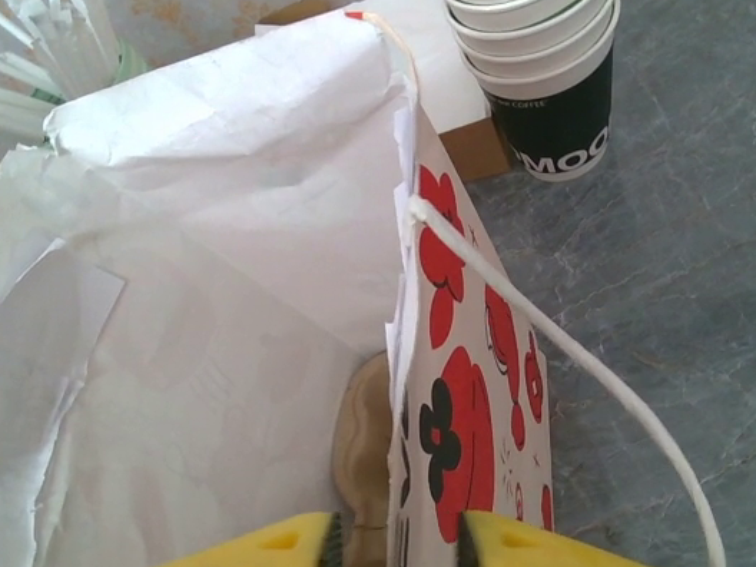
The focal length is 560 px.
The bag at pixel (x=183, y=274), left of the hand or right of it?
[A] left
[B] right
[A] left

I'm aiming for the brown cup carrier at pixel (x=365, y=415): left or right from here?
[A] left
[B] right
[A] left

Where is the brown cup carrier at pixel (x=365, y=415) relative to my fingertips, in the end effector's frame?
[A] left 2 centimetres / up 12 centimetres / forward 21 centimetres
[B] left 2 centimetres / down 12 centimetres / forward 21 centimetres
[B] left 2 centimetres / down 12 centimetres / forward 21 centimetres

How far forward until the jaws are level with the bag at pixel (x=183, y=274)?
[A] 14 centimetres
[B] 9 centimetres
[A] 14 centimetres

